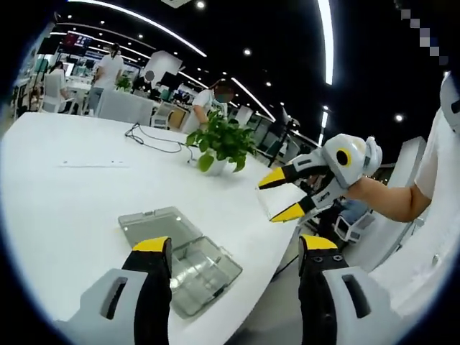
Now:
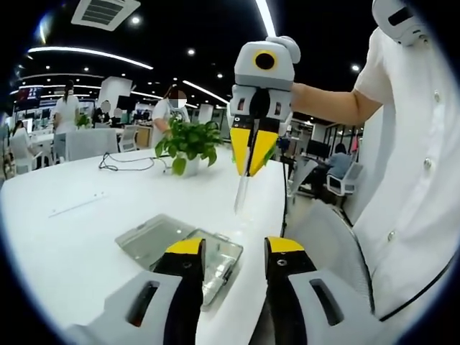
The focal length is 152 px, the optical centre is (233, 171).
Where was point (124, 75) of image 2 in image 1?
[176, 53]
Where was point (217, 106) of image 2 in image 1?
[257, 112]
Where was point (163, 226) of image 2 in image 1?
[171, 219]
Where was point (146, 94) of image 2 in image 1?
[192, 78]
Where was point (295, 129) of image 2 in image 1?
hidden
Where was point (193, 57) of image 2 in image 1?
[248, 58]
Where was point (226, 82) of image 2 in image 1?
[272, 91]
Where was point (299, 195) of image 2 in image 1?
[306, 227]
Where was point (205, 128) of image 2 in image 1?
[242, 134]
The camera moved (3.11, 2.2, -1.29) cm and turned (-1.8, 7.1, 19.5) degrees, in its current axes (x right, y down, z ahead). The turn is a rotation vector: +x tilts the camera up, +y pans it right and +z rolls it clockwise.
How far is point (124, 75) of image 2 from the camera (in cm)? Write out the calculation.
In image 1: (176, 53)
Lens distortion: too large to triangulate
Depth ≈ 334.1 cm
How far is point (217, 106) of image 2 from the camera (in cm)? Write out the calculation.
In image 1: (257, 112)
Lens distortion: too large to triangulate
Depth ≈ 534.7 cm
